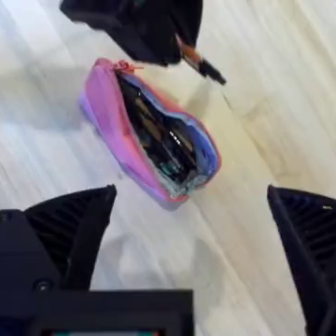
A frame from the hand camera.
Input: the depth at pixel (317, 166) (cm)? Roughly is fine. Use a full sentence.
Output: From the lens, pixel (317, 166) is about 56 cm away.
Input: What is the true 3D distance from pixel (317, 166) to pixel (112, 286) (cm)? Roughly is fine. Use a full sentence.
Output: Going straight from pixel (317, 166) to pixel (112, 286) covers 38 cm.
Input: In this picture, how far from the camera is pixel (328, 99) (cm)? Roughly is fine. Use a full sentence.
Output: The z-distance from the camera to pixel (328, 99) is 59 cm.
Input: Tell me the distance between the camera and pixel (112, 286). In cm, please. Roughly is fine. Use a full sentence.
Output: From the viewpoint of this photo, pixel (112, 286) is 48 cm away.
Input: How far back from the lens is pixel (130, 130) (cm)? Roughly is fine. Use a full sentence.
Output: The distance from the camera to pixel (130, 130) is 43 cm.
Input: Compute the norm of the vector from pixel (258, 58) to pixel (282, 107). In cm, please. Roughly is fine. Use a full sentence.
Output: Pixel (258, 58) and pixel (282, 107) sit about 9 cm from each other.
Input: Where along the depth axis is pixel (258, 58), counting from the camera (cm)? Roughly is fine. Use a full sentence.
Output: The camera is separated from pixel (258, 58) by 58 cm.
